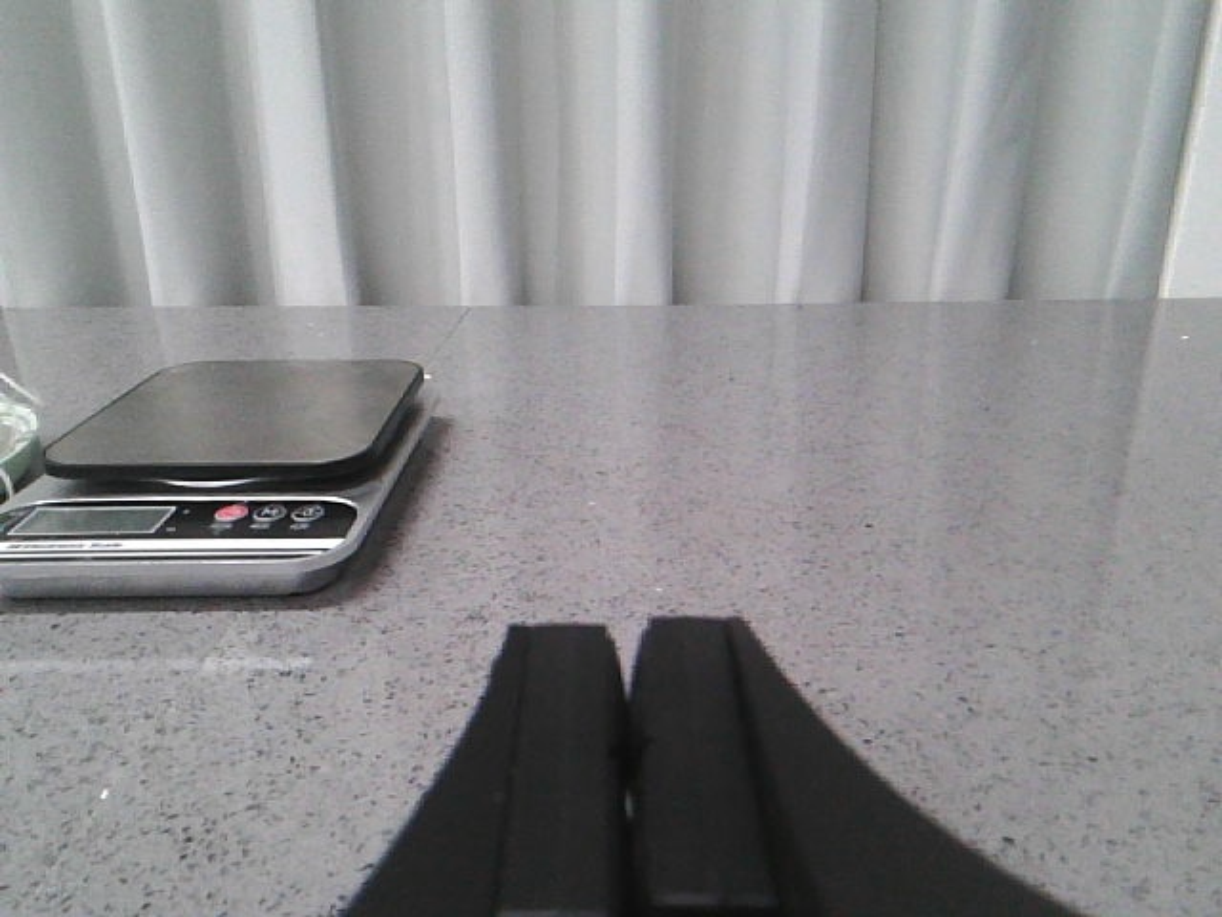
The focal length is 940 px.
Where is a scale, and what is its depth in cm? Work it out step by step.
Pixel: (231, 476)
Edge pixels: (37, 480), (398, 476)
Size in pixels = sqrt((398 - 37)^2 + (480 - 476)^2) = 361 px
True size ≈ 14.8 cm
Distance = focal length * true size / size in pixels = 940 * 14.8 / 361 = 38.5 cm
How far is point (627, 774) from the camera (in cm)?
8.5
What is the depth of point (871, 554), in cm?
37.3
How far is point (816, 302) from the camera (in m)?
0.797
